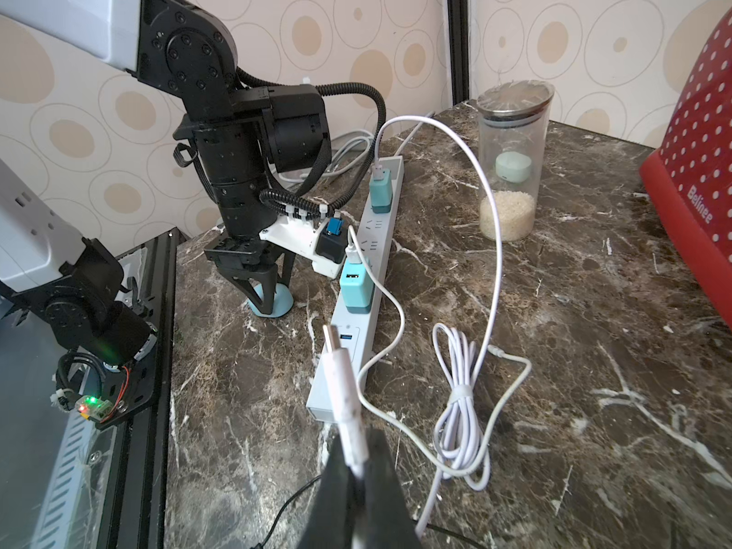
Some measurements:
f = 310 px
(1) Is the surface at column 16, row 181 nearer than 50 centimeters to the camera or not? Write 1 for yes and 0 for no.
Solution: 1
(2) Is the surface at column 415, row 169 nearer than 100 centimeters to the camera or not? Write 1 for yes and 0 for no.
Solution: 1
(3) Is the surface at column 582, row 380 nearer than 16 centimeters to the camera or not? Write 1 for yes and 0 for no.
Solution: 0
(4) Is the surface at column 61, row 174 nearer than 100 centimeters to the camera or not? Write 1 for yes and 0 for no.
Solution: 1
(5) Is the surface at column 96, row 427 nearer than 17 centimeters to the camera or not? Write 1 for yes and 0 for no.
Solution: 0
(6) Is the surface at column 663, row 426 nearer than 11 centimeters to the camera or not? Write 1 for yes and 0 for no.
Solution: 0
